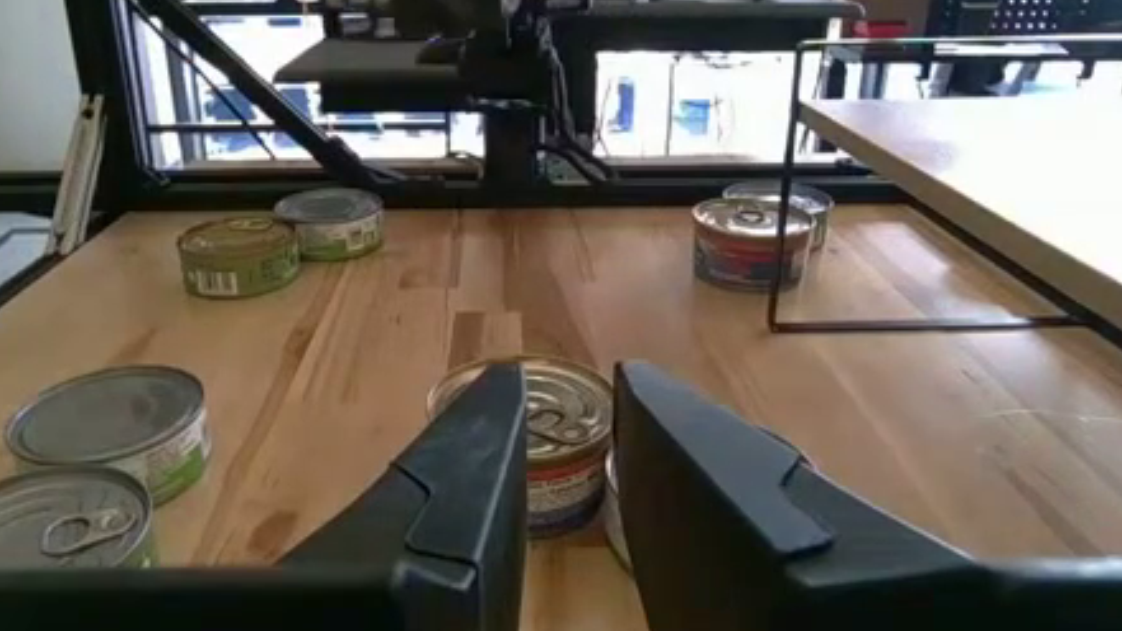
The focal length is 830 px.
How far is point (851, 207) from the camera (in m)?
0.749
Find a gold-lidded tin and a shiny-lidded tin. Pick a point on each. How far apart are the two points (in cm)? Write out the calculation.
Gold-lidded tin: pixel (240, 250), depth: about 58.0 cm
Shiny-lidded tin: pixel (120, 418), depth: about 38.2 cm
Gap in the image plane: about 7.9 cm
Depth gap = 58.0 - 38.2 = 19.8 cm
Distance = sqrt(gap in the image plane^2 + depth gap^2) = sqrt(7.9^2 + 19.8^2) = 21.3 cm
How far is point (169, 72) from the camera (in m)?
0.770
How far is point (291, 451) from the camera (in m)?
0.408
